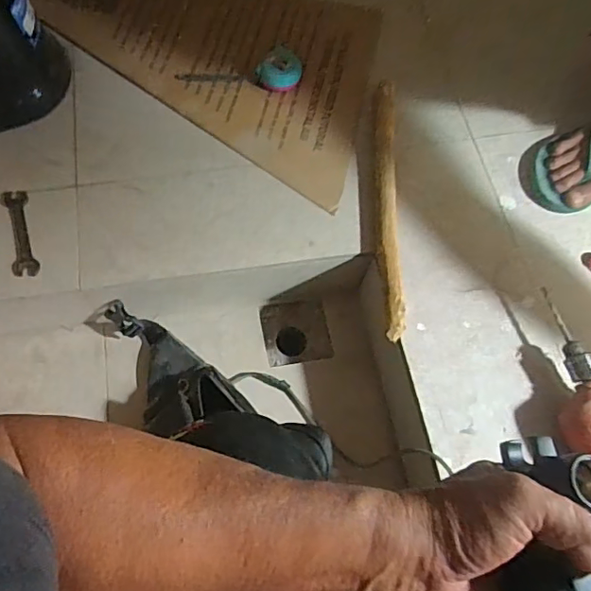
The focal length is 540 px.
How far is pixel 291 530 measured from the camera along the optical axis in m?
0.28

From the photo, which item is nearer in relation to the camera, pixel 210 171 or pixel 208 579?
pixel 208 579

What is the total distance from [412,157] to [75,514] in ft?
2.29

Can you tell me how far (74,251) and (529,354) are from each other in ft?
2.00

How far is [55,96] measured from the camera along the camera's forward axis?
0.82 m

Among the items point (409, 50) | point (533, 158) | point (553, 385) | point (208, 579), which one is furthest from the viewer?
point (409, 50)

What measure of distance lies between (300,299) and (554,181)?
396 millimetres

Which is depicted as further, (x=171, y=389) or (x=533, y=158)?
(x=533, y=158)

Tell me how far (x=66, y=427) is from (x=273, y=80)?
0.71 meters

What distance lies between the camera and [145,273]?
71.6 centimetres

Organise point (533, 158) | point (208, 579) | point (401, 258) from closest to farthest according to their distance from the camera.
point (208, 579) < point (401, 258) < point (533, 158)

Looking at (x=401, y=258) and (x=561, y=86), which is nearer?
(x=401, y=258)

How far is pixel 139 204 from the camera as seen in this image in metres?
0.76

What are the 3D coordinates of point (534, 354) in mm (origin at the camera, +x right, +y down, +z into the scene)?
(296, 75, 702)

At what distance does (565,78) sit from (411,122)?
0.820 feet

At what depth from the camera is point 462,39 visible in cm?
93.9

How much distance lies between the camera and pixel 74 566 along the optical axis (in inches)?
9.85

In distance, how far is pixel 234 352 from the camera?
0.80 m

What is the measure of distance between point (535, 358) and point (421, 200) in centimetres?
26.4

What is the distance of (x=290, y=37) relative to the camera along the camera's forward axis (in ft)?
2.98

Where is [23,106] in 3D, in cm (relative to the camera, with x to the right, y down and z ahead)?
(-41.4, -28.6, 79.1)

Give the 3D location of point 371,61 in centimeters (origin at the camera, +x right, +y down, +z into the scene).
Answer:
(11.9, -38.1, 91.1)

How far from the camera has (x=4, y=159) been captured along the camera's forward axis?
77.4 centimetres
